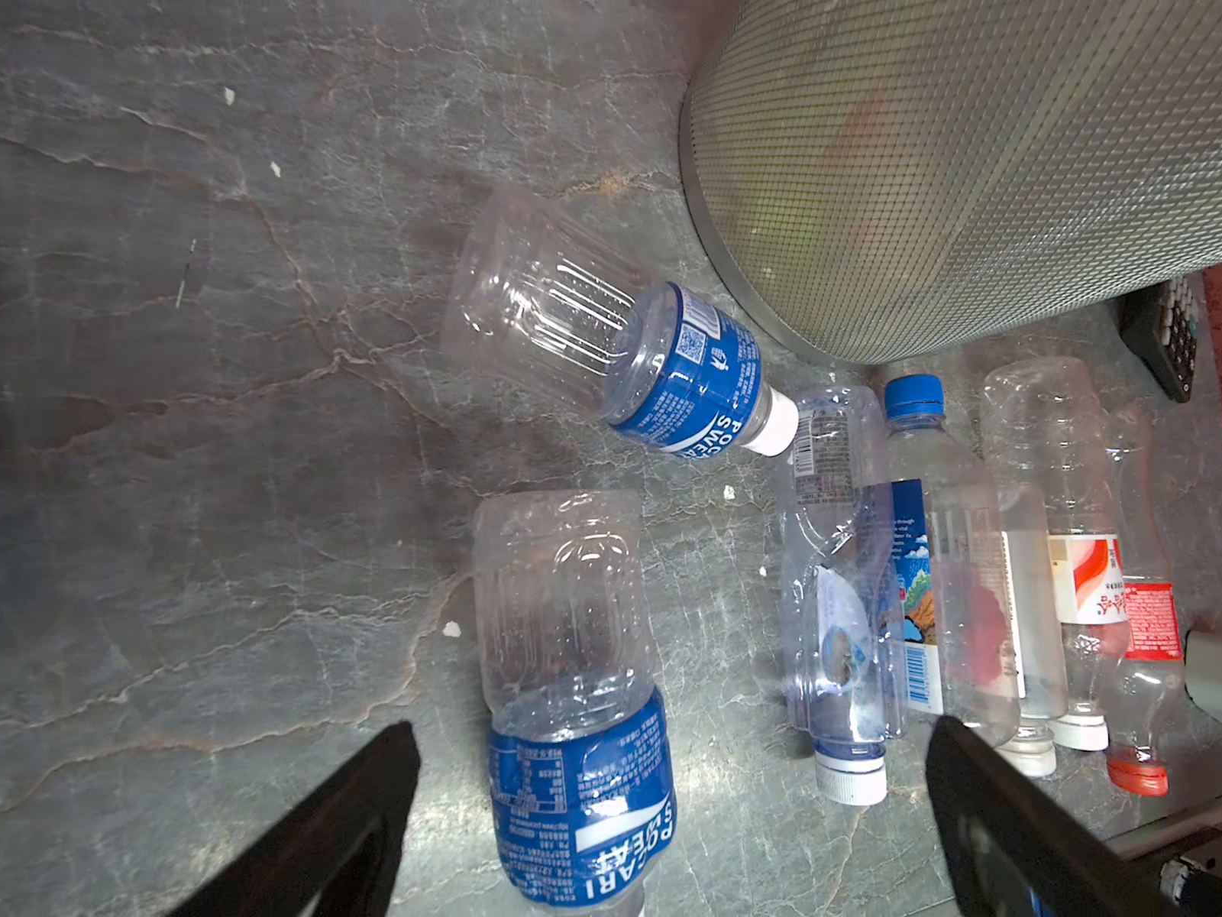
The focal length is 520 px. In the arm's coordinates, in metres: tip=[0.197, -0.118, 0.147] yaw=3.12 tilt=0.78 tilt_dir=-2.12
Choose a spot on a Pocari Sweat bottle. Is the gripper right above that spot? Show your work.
Pocari Sweat bottle: at (578, 740)
Going straight down, the gripper lands at: (525, 641)
Gap right in the picture ≈ 0.005 m
Gap up in the picture ≈ -0.021 m
Picture right, in the arm's axes = (cos(yaw), sin(yaw)) = (cos(3.12), sin(3.12)) = (-1.000, 0.022)
Picture up, in the arm's axes = (-sin(yaw), cos(yaw)) = (-0.022, -1.000)
Move = gap right · picture right + gap up · picture up = 0.005 · (-1.000, 0.022) + (-0.021) · (-0.022, -1.000) = (-0.005, 0.021) m
Target = tip + move = (0.197, -0.118) + (-0.005, 0.021) = (0.192, -0.097) m
Distance to move = √((-0.005)² + 0.021²) = 0.022 m
Lined up (within 0.02 m)? 0.022 ≥ 0.02, so no
